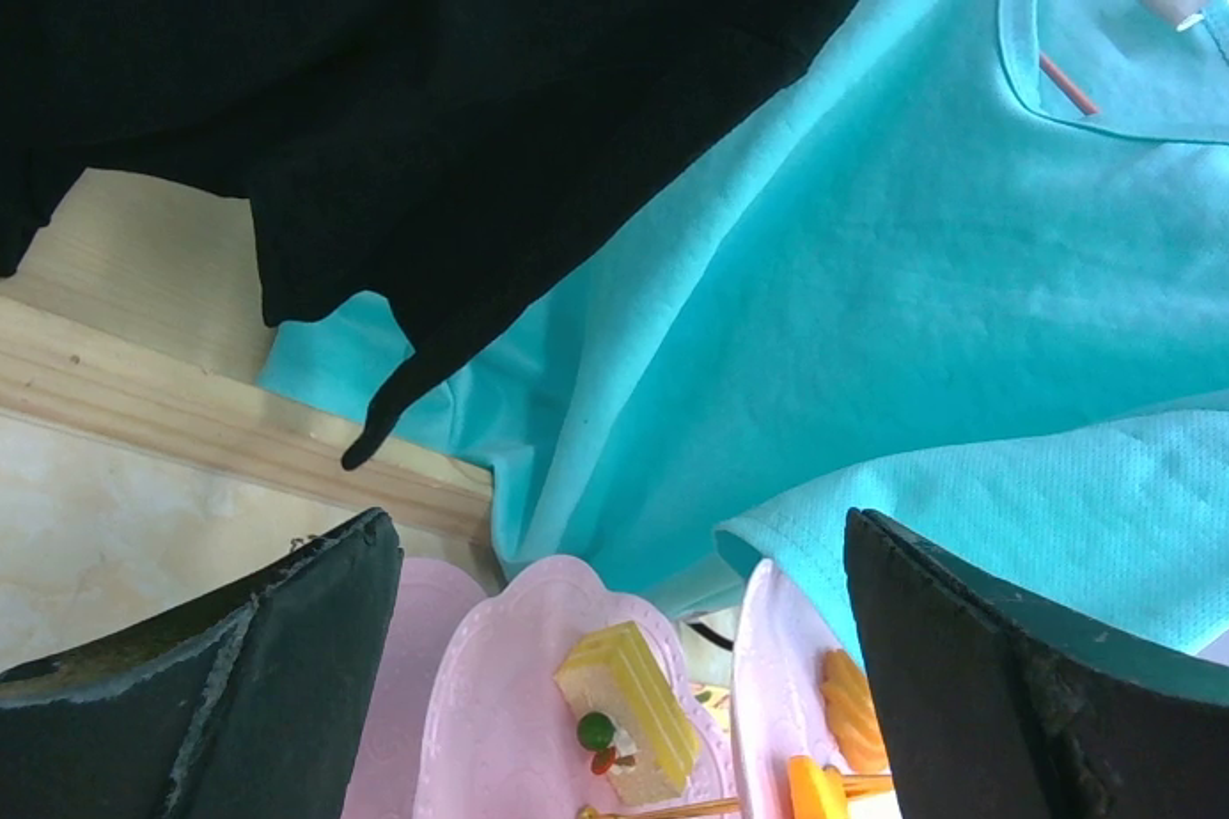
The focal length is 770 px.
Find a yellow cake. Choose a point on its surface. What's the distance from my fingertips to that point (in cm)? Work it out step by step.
Where the fingertips would meet: at (619, 525), depth ≈ 14.9 cm
Yellow cake: at (609, 678), depth ≈ 31.2 cm
Forward = object depth − fingertip depth = 31.2 − 14.9 = 16.3 cm
Right of the fingertips ≈ -0.4 cm
Down from the fingertips ≈ 8.3 cm
Distance = √(forward² + right² + down²) = √(16.3² + (-0.4)² + 8.3²) = 18.3 cm
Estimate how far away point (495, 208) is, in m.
0.27
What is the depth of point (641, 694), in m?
0.31
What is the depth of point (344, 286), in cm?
31.1
